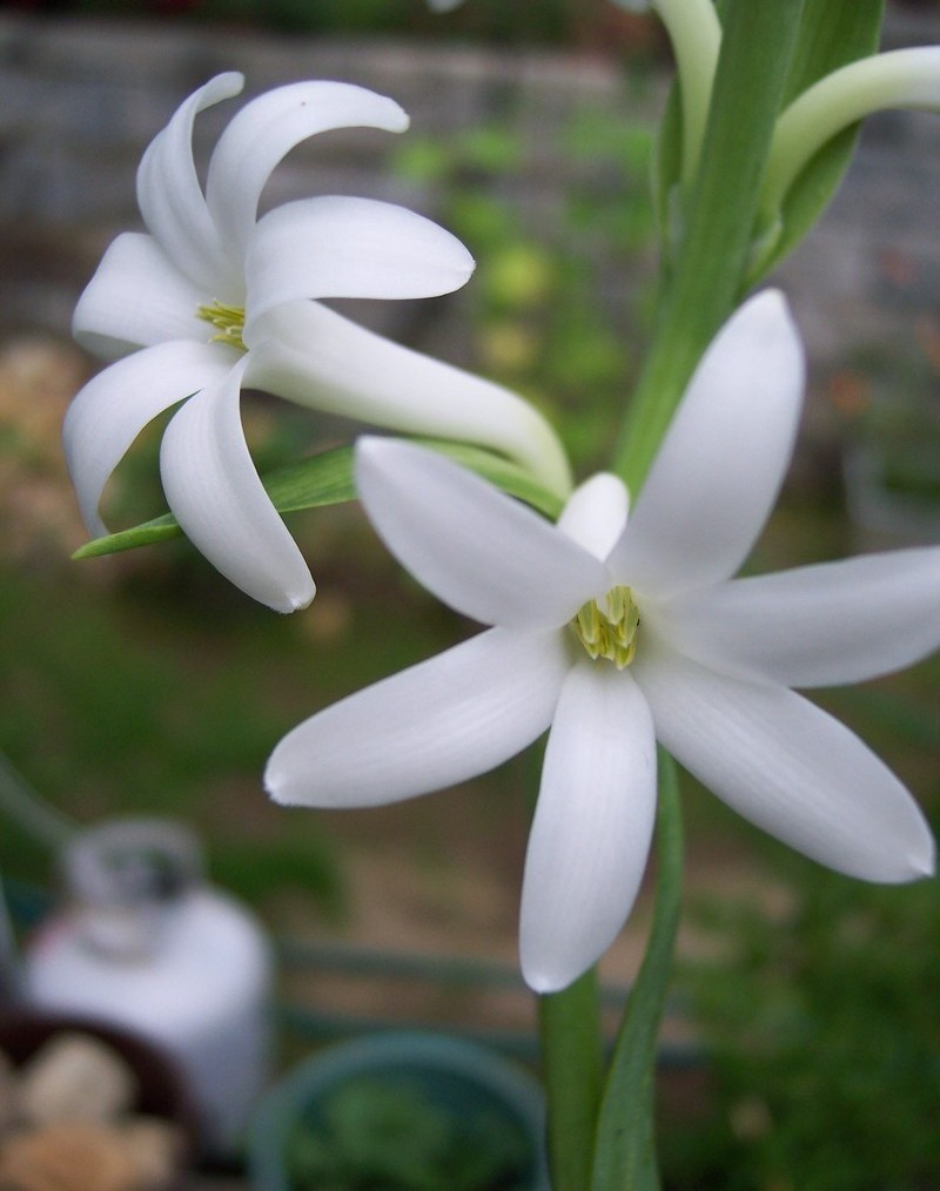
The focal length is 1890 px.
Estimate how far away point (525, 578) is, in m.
1.08
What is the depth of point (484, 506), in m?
1.05
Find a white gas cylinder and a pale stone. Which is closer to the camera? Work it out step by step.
White gas cylinder: at (162, 962), depth ≈ 239.9 cm
Pale stone: at (75, 1082), depth ≈ 212.5 cm
Comparison: 212.5 < 239.9
Closer to the camera: pale stone
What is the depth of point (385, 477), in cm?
103.6
